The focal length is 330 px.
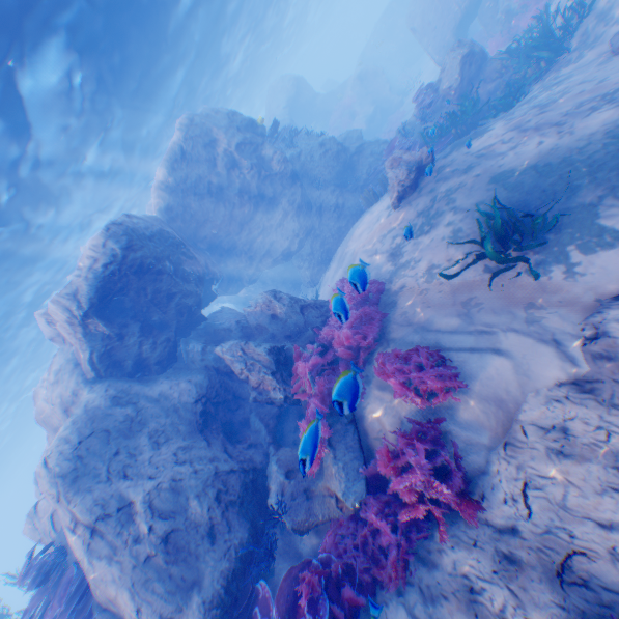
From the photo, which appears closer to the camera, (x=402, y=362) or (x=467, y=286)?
(x=402, y=362)

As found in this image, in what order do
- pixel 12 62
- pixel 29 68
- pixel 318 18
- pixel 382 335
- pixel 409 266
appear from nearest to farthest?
1. pixel 382 335
2. pixel 409 266
3. pixel 12 62
4. pixel 29 68
5. pixel 318 18

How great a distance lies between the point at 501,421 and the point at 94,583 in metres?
7.69

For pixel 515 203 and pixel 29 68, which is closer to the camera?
pixel 515 203

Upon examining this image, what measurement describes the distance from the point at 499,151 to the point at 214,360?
8.94 metres

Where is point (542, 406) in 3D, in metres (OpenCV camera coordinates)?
(3.18, 1.32, 4.58)

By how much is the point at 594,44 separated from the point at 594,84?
348cm

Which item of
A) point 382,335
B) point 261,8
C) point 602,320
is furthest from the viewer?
point 261,8

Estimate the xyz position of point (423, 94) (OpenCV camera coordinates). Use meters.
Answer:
(4.70, -8.87, 13.61)

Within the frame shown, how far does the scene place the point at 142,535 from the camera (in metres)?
6.21

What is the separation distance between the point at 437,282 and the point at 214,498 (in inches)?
242

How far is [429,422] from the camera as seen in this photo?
17.4 feet

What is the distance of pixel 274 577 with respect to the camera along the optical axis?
19.5 feet

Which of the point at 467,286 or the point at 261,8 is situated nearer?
the point at 467,286

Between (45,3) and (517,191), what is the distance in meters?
12.5

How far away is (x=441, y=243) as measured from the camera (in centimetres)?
731

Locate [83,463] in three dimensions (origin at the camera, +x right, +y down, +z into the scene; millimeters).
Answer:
(-4898, 3337, 7179)

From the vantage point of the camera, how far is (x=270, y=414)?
8875mm

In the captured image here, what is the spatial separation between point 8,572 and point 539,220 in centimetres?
2072

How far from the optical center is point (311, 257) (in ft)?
53.6

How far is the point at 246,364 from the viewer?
326 inches

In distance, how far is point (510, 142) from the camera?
768 cm

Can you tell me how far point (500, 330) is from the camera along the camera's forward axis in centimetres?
535
